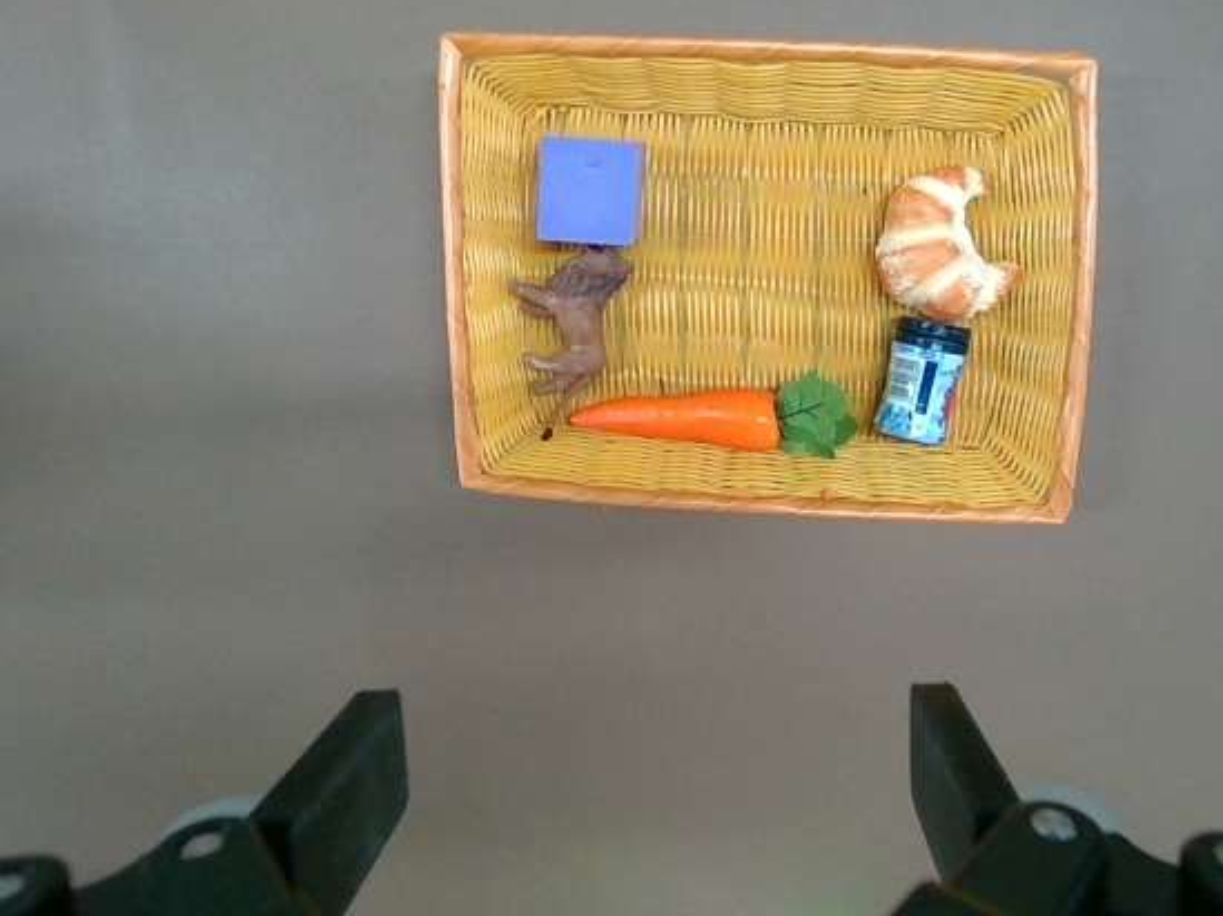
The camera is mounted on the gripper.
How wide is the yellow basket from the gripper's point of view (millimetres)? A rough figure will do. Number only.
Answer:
396
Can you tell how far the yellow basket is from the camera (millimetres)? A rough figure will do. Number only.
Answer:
570
